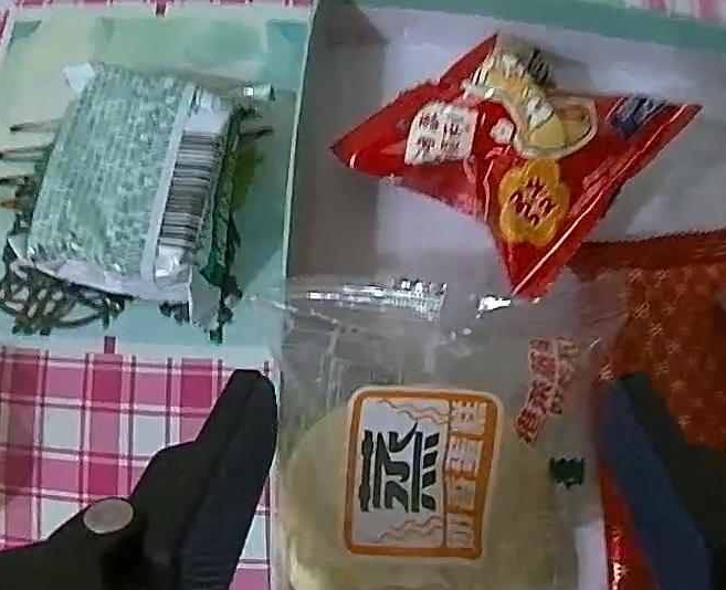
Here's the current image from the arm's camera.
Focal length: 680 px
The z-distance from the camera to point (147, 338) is 18.5 centimeters.
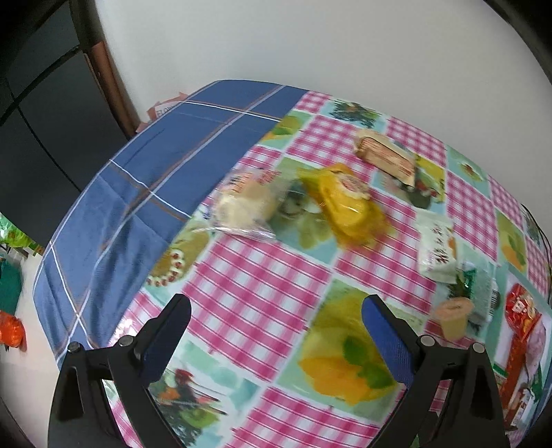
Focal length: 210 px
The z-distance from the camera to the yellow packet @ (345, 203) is 18.6 centimeters.
